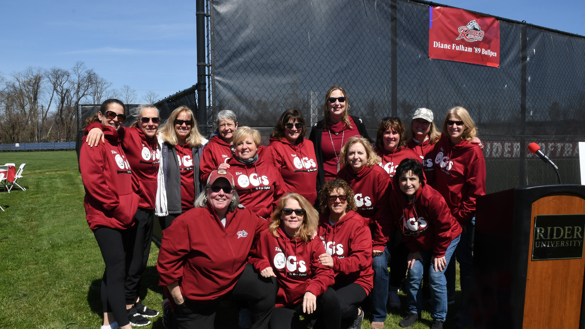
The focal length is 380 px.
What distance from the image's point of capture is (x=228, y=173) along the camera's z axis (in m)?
3.01

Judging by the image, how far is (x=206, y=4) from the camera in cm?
404

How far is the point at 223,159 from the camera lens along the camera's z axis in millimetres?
3654

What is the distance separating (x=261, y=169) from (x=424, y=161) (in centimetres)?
174

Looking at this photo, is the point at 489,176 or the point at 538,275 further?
the point at 489,176

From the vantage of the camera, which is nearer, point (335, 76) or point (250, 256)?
point (250, 256)

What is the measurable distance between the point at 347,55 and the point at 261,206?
96.2 inches

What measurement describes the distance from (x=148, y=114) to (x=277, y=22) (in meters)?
1.90

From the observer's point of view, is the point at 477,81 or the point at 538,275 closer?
the point at 538,275

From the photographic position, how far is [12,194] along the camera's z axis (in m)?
12.6

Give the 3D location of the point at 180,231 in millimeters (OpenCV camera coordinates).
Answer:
(-821, 494, 2779)

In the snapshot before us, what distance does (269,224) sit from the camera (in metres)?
3.31

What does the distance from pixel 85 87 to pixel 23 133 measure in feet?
42.5

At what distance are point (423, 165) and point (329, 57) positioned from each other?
1.78 meters

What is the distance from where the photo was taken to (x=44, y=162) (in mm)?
28344

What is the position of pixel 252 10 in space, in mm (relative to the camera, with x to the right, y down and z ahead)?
(-450, -1736, 4266)

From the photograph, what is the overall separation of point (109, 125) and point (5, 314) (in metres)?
2.45

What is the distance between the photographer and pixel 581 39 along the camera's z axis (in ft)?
21.9

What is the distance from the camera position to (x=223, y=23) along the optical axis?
13.5ft

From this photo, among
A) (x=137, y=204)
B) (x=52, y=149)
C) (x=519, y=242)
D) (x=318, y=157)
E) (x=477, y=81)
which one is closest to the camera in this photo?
(x=519, y=242)

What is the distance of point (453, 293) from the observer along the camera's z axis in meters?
4.00

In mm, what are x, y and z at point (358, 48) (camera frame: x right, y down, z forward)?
(851, -1500, 4875)

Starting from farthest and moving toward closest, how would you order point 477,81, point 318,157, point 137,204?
point 477,81, point 318,157, point 137,204
